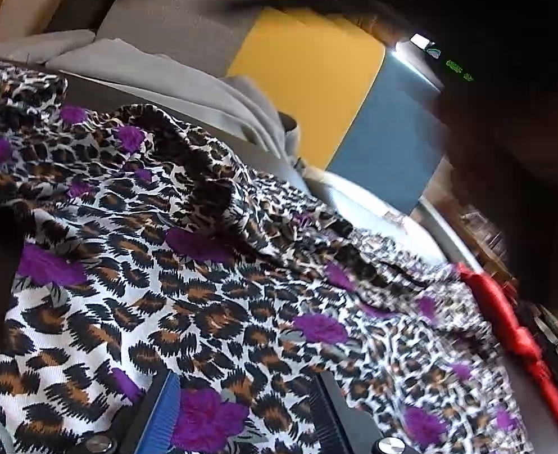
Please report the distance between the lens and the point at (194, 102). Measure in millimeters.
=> Depth: 637 mm.
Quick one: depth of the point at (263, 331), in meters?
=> The depth is 0.165 m.
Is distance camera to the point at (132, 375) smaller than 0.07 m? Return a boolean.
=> false
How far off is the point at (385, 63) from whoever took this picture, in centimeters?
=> 93.6 cm.
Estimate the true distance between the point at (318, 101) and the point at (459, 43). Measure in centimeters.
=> I'd say 88.4 cm.
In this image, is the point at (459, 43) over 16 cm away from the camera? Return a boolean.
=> false
